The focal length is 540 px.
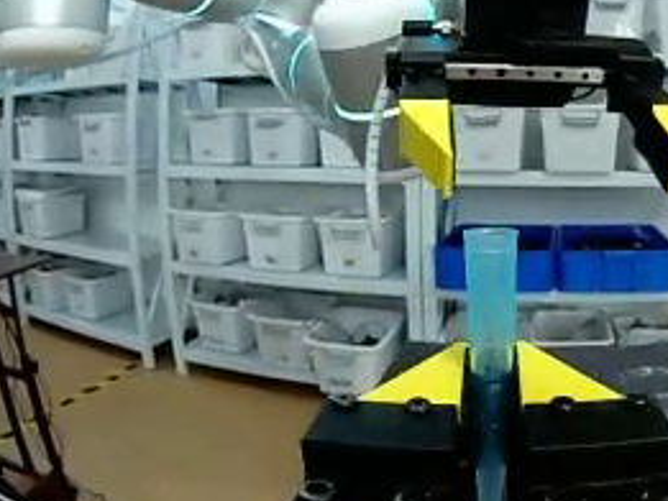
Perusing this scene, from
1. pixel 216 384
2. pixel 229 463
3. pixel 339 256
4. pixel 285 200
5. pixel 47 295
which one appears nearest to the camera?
pixel 229 463

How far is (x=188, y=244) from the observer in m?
2.346

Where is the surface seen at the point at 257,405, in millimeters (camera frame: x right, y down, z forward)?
(-346, 644, 2191)

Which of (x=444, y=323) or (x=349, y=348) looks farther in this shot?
(x=444, y=323)

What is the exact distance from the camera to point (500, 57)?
0.766ft

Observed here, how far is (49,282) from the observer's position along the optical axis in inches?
113.27

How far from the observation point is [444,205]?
2.286 m

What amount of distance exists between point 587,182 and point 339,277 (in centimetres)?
99.1

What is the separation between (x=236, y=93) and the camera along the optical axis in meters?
2.656

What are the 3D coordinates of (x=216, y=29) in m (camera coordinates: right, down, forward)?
(-0.544, -0.898, 2.139)

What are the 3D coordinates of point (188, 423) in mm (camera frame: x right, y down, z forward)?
(-612, 691, 2040)

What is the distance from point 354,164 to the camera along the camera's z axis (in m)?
2.036

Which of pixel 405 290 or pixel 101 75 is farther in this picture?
pixel 101 75

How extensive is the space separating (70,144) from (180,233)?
110.0cm

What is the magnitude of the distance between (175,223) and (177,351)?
61.2cm

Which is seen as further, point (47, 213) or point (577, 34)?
point (47, 213)

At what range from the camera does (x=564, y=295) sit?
5.621 ft

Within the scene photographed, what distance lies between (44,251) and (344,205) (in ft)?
7.082

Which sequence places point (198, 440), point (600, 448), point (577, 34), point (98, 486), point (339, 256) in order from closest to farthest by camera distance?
1. point (600, 448)
2. point (577, 34)
3. point (98, 486)
4. point (198, 440)
5. point (339, 256)

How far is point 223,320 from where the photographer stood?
93.79 inches

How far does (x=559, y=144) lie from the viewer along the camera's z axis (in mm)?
1633

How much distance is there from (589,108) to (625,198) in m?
0.747

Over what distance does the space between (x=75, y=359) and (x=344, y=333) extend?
1518mm
